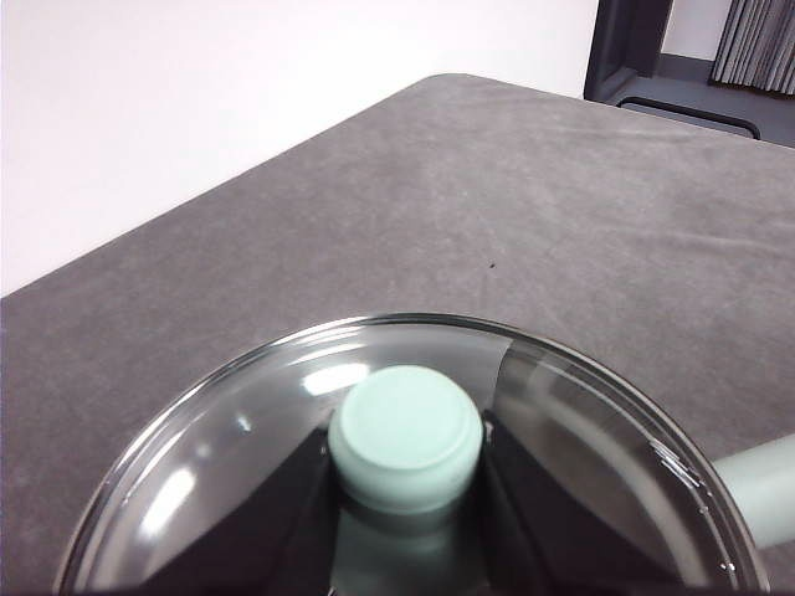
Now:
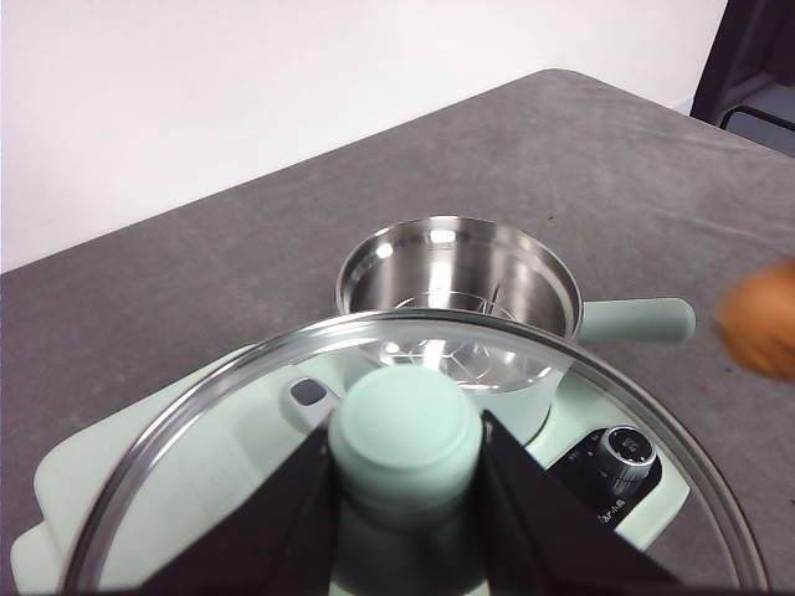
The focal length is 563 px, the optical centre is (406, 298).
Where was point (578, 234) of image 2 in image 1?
[536, 283]
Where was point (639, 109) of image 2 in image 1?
[554, 107]
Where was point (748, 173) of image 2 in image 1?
[710, 163]
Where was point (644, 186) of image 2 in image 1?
[596, 201]
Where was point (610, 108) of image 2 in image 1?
[520, 110]
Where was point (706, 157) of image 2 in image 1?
[653, 151]
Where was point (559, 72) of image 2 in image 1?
[447, 77]
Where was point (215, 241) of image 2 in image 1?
out of view
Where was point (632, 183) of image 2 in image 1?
[581, 198]
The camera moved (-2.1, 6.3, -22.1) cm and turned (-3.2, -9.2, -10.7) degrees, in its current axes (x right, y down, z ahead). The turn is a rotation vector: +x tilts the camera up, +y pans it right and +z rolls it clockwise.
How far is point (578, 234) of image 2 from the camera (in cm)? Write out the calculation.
Match in image 1: (536, 283)
Lens distortion: small
Without the rotation = (536, 283) rotated by (3.2, 9.2, 10.7) degrees = (639, 284)
Disparity in x = 639 − 578 = 61 px
Pixels from centre = 639 − 406 = 233 px
Depth = (focal length × move right − pixels from centre × move ahead) / disparity = (563 × (-2.1) − 233 × (-22.1)) / 61 = (-1182.3 − (-5149.3)) / 61 = 3967 / 61 = 65.0 cm
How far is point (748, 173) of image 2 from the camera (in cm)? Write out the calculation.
Match in image 1: (710, 163)
Lens distortion: small
Without the rotation = (710, 163) rotated by (3.2, 9.2, 10.7) degrees = (871, 188)
Disparity in x = 871 − 748 = 123 px
Pixels from centre = 871 − 406 = 465 px
Depth = (focal length × move right − pixels from centre × move ahead) / disparity = (563 × (-2.1) − 465 × (-22.1)) / 123 = (-1182.3 − (-10276.5)) / 123 = 9094.2 / 123 = 73.9 cm
